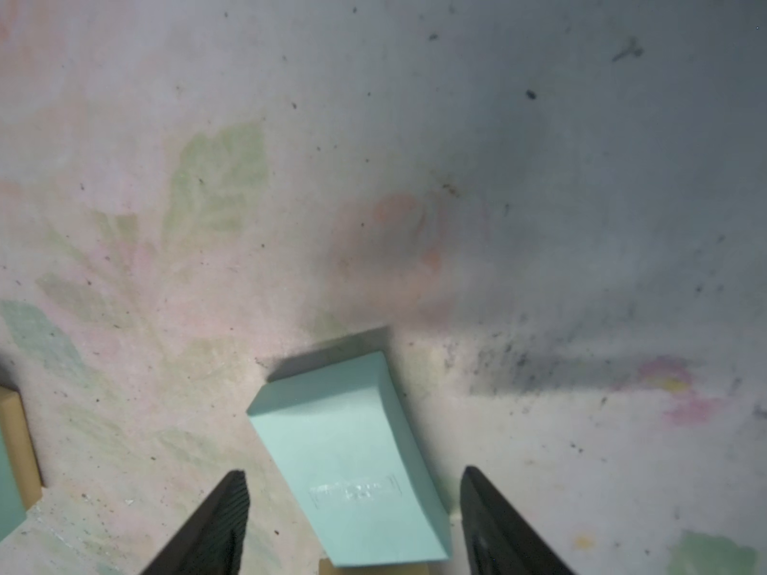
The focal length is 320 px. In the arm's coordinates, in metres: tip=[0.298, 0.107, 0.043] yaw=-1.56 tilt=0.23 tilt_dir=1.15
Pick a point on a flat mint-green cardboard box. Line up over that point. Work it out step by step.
Flat mint-green cardboard box: at (328, 422)
Spot straight below the gripper: (356, 440)
Gap right in the image ≈ -0.010 m
Gap up in the image ≈ 0.005 m
Image right, in the arm's axes = (cos(yaw), sin(yaw)) = (cos(-1.56), sin(-1.56)) = (0.011, -1.000)
Image up, in the arm's axes = (-sin(yaw), cos(yaw)) = (1.000, 0.011)
Move = gap right × image right + gap up × image up = -0.010 × (0.011, -1.000) + 0.005 × (1.000, 0.011) = (0.005, 0.010) m
New position = tip + move = (0.298, 0.107) + (0.005, 0.010) = (0.303, 0.117) m
Length of the move = √(0.005² + 0.010²) = 0.011 m
Already lined up (within 0.02 m)? 0.011 < 0.02, so yes
